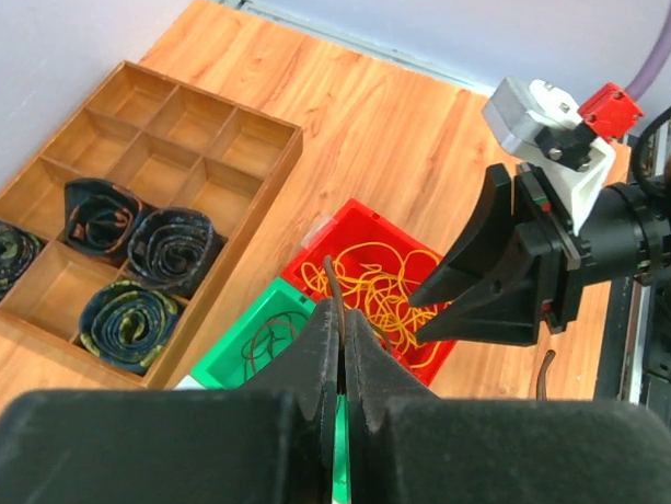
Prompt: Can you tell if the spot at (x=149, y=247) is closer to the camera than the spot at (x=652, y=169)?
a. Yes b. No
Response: a.

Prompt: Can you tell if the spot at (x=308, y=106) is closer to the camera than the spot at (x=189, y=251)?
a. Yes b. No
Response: b.

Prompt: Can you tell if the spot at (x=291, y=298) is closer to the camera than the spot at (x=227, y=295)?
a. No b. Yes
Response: b.

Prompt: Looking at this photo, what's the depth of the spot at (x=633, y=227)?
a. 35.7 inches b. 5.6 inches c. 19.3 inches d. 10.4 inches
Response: d.

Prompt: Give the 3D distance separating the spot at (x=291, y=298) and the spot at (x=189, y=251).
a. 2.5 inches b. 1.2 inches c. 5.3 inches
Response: c.

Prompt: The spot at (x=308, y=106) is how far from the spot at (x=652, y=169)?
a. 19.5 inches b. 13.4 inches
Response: a.

